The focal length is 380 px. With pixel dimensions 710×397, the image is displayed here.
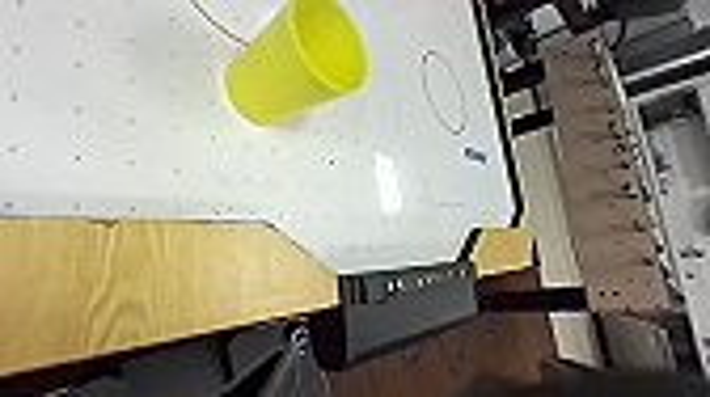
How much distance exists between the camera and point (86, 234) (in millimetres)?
178

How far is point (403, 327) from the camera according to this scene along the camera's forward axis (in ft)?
1.104

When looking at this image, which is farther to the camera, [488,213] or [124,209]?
[488,213]

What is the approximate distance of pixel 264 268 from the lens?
0.803 feet

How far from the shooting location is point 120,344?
0.180 m

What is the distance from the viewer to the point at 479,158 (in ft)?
1.978

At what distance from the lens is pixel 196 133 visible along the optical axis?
9.87 inches

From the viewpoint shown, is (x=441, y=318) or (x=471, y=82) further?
(x=471, y=82)

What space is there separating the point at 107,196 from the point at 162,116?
6.1cm

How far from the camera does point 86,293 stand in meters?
0.173

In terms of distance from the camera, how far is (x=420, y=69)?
51.5cm

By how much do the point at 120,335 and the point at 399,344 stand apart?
225 mm

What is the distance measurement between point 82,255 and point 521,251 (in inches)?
23.06

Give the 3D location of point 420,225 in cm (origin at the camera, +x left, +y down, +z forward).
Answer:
(-7.4, 3.1, 43.0)

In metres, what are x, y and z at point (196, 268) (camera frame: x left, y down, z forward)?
(0.088, 0.039, 0.213)

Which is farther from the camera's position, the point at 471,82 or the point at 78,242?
the point at 471,82

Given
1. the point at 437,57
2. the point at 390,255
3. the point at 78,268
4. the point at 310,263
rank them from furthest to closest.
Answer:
the point at 437,57 → the point at 390,255 → the point at 310,263 → the point at 78,268

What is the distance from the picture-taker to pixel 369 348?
0.300 meters

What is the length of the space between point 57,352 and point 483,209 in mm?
524

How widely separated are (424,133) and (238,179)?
0.287 metres

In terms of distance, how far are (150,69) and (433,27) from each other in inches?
18.09

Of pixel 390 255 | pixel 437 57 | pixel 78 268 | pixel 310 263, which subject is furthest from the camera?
pixel 437 57

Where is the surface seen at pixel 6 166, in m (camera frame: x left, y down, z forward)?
(0.160, -0.015, 0.176)
